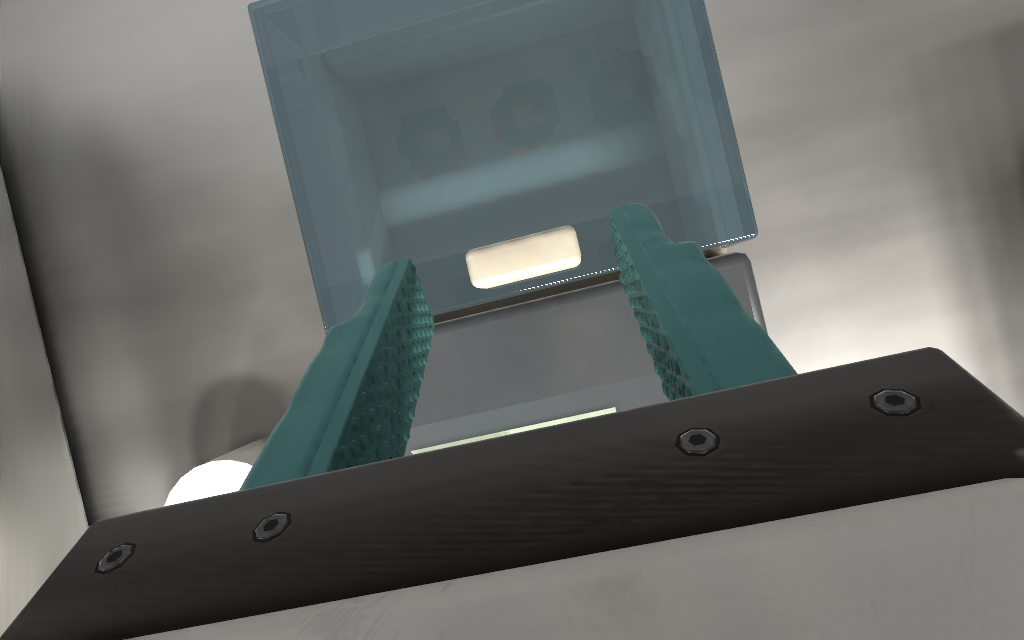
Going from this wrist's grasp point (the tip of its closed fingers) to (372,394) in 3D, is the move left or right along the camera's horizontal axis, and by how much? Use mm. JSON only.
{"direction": "left", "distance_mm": 30}

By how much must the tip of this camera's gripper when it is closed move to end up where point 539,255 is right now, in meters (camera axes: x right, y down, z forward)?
(0.008, -0.007, 0.029)

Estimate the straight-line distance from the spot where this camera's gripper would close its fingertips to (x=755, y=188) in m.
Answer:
0.23

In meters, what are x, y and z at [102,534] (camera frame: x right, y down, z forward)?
(-0.054, 0.028, 0.081)

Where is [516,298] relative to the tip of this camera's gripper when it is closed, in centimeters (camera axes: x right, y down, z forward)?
(0.1, 0.4, 14.1)

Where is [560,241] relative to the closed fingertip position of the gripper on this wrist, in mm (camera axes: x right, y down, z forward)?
(15, -12, 28)

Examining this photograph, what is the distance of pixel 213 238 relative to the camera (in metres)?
0.40

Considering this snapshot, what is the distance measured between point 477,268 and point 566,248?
0.03m

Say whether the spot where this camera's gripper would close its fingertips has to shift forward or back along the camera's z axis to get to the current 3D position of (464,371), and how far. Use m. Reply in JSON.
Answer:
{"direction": "forward", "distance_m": 0.069}

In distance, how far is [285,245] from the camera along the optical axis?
391 millimetres

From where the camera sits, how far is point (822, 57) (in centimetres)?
35.2

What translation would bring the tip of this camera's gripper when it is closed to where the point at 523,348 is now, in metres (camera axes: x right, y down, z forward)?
(0.003, 0.026, 0.066)

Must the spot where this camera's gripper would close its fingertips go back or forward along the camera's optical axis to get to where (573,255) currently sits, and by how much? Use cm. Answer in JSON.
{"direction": "forward", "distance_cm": 2.7}

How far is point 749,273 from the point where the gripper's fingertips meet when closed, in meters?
0.11

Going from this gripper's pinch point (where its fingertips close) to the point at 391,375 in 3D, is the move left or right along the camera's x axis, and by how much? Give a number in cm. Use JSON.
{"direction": "left", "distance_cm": 2.9}

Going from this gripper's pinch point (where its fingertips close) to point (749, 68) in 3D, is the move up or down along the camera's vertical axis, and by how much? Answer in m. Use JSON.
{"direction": "up", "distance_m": 0.130}

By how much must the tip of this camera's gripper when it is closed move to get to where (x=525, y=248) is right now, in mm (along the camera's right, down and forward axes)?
(3, -10, 29)

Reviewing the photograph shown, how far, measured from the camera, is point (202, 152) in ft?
1.29
